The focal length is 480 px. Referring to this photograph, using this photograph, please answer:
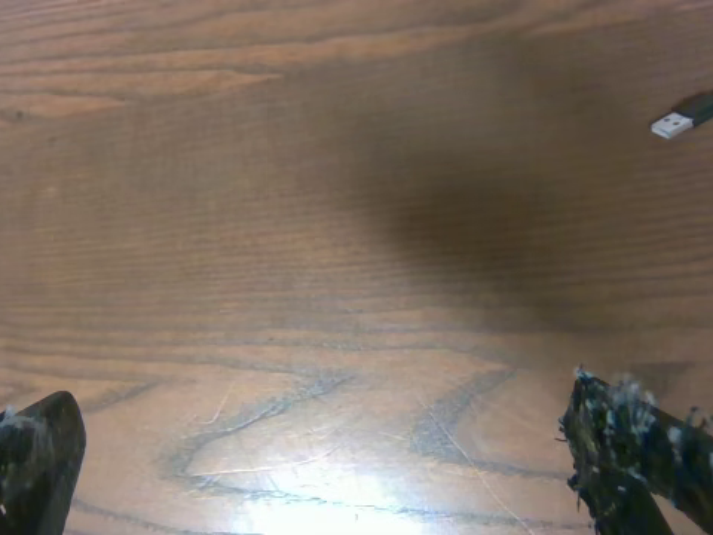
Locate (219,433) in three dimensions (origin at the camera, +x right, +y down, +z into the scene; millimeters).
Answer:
(-74, 89, 253)

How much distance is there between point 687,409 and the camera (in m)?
0.232

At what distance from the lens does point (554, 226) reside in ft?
0.830

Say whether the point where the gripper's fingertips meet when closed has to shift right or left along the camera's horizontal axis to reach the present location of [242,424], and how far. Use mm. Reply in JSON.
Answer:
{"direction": "left", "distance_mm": 52}

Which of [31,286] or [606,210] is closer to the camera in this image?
[606,210]

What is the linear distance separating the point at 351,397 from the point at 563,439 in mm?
101

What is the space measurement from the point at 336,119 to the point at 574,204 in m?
0.134

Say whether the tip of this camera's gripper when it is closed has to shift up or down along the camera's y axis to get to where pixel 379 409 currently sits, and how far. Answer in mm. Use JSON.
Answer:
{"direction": "down", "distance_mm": 37}

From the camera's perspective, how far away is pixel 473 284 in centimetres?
25.2

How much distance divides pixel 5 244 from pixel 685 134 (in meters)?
0.394

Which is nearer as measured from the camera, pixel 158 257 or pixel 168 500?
pixel 168 500

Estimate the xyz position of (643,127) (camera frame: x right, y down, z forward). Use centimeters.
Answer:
(14.5, -7.1, 25.7)

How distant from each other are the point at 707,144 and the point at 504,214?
0.102m

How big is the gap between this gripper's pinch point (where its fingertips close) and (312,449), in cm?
16.4

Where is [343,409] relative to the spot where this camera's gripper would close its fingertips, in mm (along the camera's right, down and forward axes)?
(2, 38, 154)

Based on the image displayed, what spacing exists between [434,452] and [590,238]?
5.15 inches

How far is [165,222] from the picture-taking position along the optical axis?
0.278 meters

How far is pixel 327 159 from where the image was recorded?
27.3cm

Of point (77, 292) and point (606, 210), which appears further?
point (77, 292)

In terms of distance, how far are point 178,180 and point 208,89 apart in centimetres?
6.0

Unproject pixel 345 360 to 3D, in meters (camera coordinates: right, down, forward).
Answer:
(-0.007, 0.048, 0.253)

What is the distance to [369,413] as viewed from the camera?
0.247 meters

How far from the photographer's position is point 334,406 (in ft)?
0.818

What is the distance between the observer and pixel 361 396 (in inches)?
9.79

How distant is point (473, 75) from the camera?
0.272 meters
